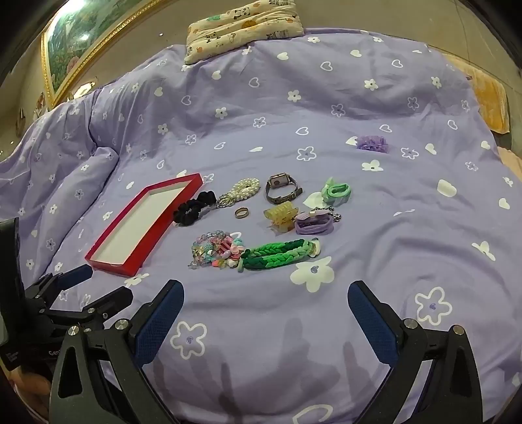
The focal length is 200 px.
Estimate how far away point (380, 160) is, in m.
0.33
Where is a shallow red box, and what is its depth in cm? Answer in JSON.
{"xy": [126, 243], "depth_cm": 35.8}
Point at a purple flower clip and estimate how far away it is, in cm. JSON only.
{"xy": [376, 143], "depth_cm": 34.7}
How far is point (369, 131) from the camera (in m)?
0.44
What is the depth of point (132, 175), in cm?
64.6
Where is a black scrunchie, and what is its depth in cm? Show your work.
Position in the image: (187, 214)
Opposite edges: (176, 223), (212, 191)
Size in the image = √((212 - 176)² + (223 - 191)²) = 48 px
Real size ≈ 8.8 cm
Distance = focal length × real size / size in the image = 200 × 8.8 / 48 = 36.7 cm
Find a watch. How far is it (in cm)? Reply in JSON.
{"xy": [280, 180], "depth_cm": 35.2}
